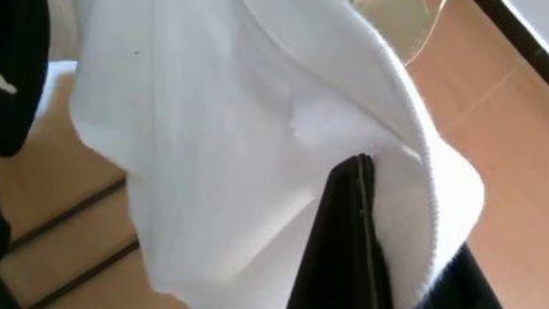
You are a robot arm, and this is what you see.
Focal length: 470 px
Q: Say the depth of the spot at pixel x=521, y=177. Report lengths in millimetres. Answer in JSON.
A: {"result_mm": 1407}
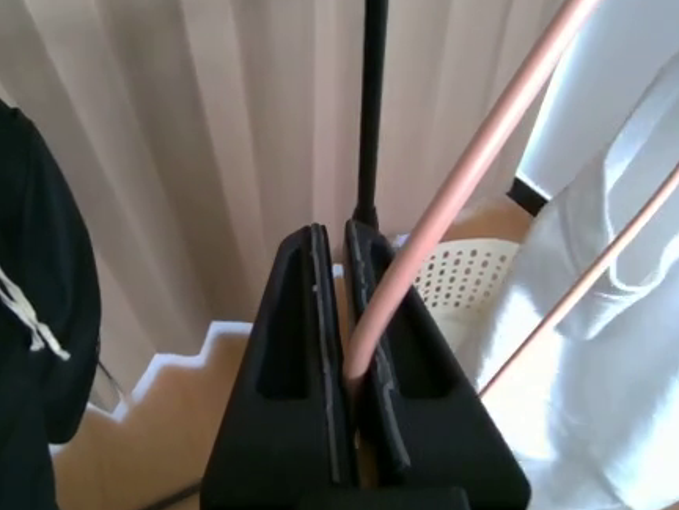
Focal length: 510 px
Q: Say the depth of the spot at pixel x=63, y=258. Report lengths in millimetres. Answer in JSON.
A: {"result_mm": 541}
